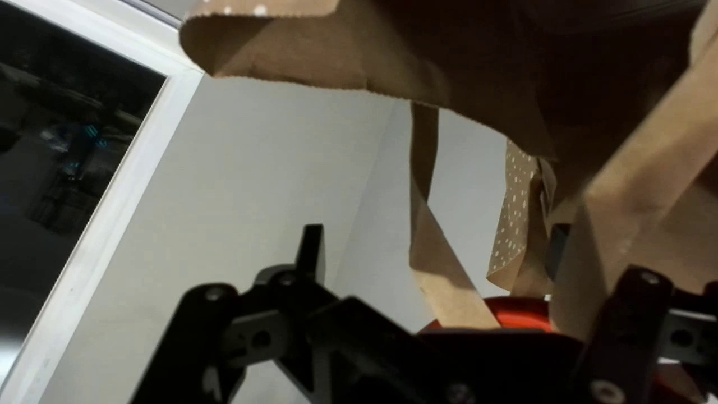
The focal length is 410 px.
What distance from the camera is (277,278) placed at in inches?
4.52

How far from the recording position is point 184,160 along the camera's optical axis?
1.141m

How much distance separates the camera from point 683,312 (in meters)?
0.111

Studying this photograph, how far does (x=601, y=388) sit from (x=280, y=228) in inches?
45.24

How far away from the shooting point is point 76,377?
967 mm

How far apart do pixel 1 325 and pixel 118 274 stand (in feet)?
5.549

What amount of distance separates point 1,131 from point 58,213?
574mm

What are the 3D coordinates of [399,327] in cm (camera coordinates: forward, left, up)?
(8.9, -0.8, -2.7)

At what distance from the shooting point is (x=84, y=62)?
234.7cm

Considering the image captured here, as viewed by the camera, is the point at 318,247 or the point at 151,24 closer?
the point at 318,247

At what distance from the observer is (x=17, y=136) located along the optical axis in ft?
7.689

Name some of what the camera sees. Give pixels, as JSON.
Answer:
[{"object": "paper handle", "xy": [634, 174]}]

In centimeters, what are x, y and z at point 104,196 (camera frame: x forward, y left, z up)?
(110.4, 68.9, 1.9)

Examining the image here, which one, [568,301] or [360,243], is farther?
[360,243]

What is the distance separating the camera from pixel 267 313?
11.1 centimetres

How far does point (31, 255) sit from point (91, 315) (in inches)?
65.53

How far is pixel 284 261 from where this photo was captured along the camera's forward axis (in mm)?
1166

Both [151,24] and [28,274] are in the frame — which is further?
[28,274]
